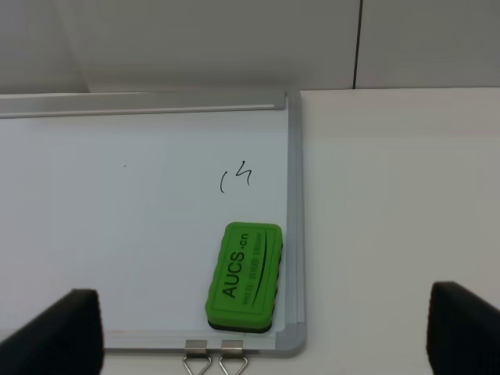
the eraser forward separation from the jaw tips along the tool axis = 257 millimetres
